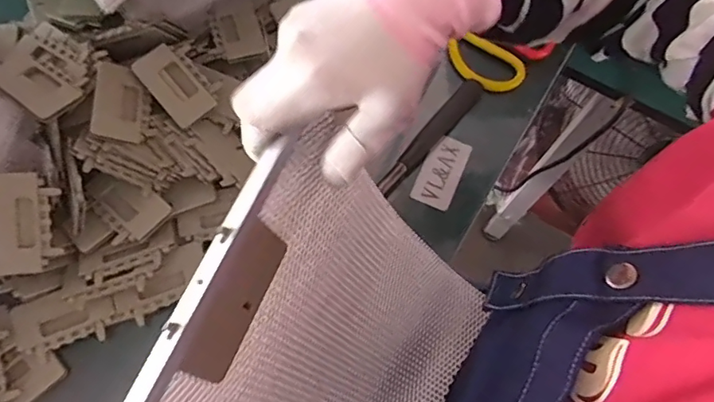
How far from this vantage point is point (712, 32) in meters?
0.266

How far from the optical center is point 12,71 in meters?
0.478

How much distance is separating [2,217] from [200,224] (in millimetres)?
161

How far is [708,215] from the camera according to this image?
0.236 metres

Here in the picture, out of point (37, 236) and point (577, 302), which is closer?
point (577, 302)

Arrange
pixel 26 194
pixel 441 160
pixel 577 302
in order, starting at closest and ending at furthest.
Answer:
pixel 577 302 < pixel 26 194 < pixel 441 160

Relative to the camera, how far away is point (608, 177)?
93.6 cm

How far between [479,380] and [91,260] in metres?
0.352

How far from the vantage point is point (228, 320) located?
28.6 cm

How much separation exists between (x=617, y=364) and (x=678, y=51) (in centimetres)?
17.2

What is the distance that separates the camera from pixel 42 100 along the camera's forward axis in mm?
462

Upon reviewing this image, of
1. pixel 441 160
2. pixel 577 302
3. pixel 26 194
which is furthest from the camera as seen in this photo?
pixel 441 160

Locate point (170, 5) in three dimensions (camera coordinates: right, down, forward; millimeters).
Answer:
(-187, -196, 521)

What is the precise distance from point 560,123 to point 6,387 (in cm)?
105.1

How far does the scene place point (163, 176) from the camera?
1.597 ft

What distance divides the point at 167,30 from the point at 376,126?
33.7 centimetres

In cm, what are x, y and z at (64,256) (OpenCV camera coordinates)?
(-26.3, 5.0, 46.8)

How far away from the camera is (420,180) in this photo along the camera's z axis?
528 mm

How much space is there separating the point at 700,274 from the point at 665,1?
0.156m

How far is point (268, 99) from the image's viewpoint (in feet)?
0.905

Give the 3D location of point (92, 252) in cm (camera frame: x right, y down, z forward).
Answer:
(-23.8, 4.7, 46.9)

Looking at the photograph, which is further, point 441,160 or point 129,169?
point 441,160

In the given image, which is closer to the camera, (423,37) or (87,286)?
(423,37)
